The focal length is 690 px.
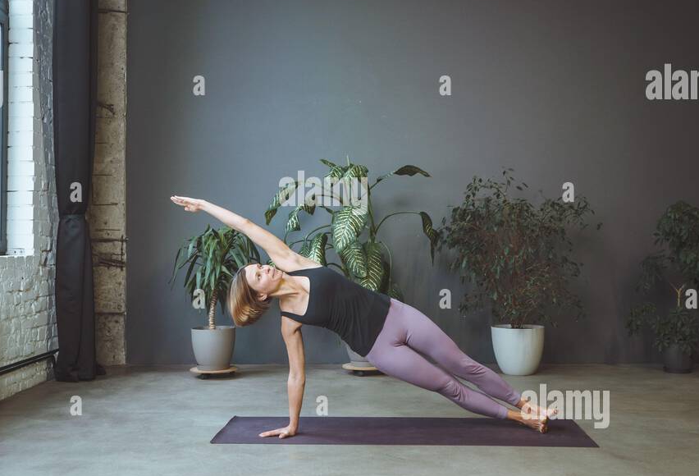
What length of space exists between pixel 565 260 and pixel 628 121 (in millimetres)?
1405

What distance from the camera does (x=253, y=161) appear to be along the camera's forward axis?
5.83 meters

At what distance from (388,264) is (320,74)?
176cm

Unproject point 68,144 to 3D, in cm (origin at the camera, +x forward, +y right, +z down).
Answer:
(513, -213, -71)

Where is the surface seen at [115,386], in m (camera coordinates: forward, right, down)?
(4.81, -1.66, 1.05)

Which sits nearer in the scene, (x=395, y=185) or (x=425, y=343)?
(x=425, y=343)

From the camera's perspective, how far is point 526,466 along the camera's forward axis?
2.95 meters

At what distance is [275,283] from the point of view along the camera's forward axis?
3.27 meters

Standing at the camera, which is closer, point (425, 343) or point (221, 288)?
point (425, 343)

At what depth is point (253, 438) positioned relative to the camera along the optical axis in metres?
3.37

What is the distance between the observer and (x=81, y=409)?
4.08m

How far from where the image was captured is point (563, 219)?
578 centimetres

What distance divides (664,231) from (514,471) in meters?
3.24

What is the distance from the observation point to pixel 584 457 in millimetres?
3092

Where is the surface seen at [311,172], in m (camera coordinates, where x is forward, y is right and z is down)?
(5.80, -0.33, -0.55)

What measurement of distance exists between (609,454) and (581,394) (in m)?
1.36

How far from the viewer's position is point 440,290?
5.79 meters

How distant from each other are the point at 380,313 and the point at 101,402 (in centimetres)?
203

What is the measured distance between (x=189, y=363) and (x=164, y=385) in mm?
848

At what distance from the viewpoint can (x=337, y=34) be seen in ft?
19.3
